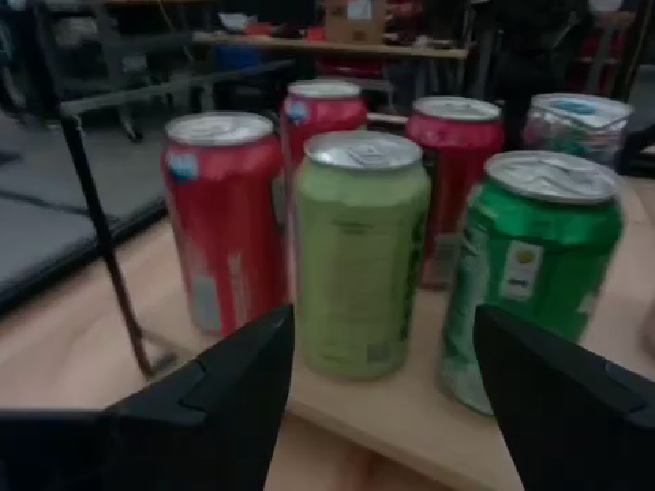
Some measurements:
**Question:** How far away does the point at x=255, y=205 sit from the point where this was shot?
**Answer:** About 23.2 cm.

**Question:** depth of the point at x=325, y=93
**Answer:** Around 31.5 cm.

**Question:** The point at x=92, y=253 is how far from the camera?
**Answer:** Roughly 43.5 cm from the viewpoint.

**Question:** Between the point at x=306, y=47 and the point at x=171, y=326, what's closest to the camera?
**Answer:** Looks like the point at x=171, y=326.

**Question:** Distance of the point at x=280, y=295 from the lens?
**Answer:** Roughly 27.2 cm from the viewpoint.

